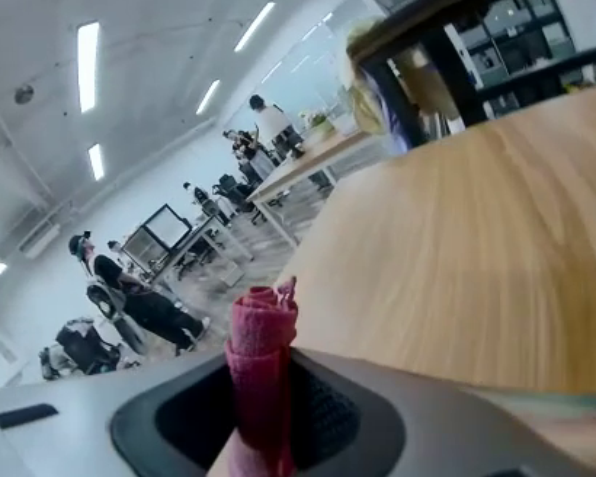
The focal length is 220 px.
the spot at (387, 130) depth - 58.6 cm
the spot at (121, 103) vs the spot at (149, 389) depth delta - 300.2 cm
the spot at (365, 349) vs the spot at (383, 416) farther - The spot at (365, 349)
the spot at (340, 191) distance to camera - 52.3 cm
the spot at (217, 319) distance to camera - 211.3 cm
